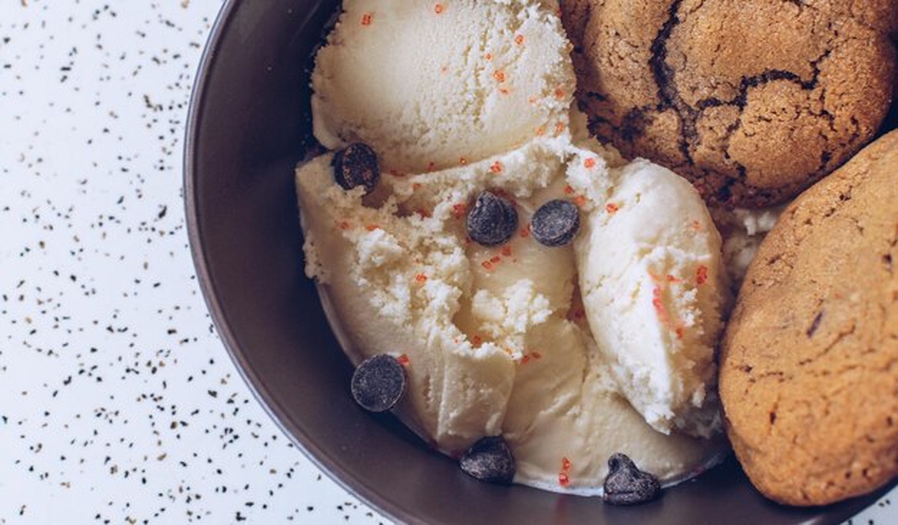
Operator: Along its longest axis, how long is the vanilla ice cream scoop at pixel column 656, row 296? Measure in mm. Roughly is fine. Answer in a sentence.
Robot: The estimate for the length of the vanilla ice cream scoop at pixel column 656, row 296 is 51 mm.
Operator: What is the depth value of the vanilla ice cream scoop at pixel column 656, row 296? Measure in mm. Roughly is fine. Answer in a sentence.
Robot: The estimated depth of the vanilla ice cream scoop at pixel column 656, row 296 from the camera is 255 mm.
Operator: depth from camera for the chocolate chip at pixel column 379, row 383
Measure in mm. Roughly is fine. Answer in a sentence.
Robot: The range from the camera to the chocolate chip at pixel column 379, row 383 is 269 mm.
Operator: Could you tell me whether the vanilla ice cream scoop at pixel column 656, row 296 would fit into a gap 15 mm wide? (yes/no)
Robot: No
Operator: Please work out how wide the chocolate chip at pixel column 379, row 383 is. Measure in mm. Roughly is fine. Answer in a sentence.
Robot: To grasp the chocolate chip at pixel column 379, row 383, the gripper must open about 10 mm.
